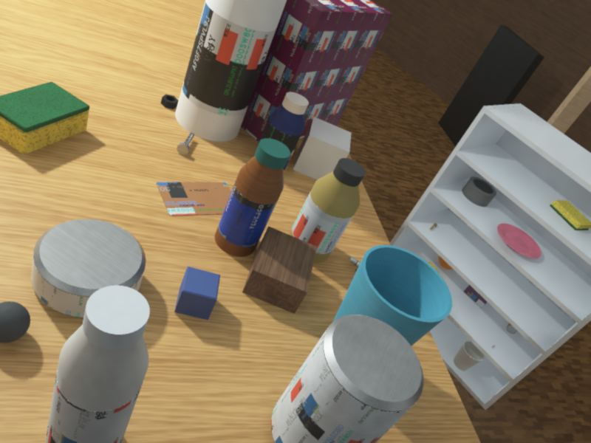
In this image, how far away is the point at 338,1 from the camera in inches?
25.39

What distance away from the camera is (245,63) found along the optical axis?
59.8cm

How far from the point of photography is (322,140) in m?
0.65

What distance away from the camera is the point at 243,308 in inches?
18.41

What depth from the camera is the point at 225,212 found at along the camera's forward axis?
499 mm

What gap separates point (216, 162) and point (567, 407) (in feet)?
5.81

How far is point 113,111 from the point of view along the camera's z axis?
0.62 meters

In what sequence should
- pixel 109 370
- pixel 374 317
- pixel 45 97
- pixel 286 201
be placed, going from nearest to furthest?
pixel 109 370
pixel 374 317
pixel 45 97
pixel 286 201

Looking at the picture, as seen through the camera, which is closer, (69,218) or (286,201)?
(69,218)

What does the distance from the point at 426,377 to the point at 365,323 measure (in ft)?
0.58

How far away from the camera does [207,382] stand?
15.68 inches

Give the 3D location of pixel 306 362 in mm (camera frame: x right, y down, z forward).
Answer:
(8, 100, 355)

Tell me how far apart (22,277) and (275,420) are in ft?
0.76

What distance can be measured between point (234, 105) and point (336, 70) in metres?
0.16

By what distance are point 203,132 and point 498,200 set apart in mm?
1383

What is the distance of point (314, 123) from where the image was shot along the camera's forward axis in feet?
2.23

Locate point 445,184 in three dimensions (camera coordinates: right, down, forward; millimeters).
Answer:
(507, -123, 1696)

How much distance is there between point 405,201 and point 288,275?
2.09 meters

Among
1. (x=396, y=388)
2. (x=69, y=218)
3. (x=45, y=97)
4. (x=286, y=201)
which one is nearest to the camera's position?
(x=396, y=388)

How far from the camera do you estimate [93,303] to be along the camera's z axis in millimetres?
245

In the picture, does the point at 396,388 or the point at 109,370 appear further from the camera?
the point at 396,388

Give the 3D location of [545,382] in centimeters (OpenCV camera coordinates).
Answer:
(92.9, 60.0, 187.1)

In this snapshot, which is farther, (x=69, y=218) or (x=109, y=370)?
(x=69, y=218)
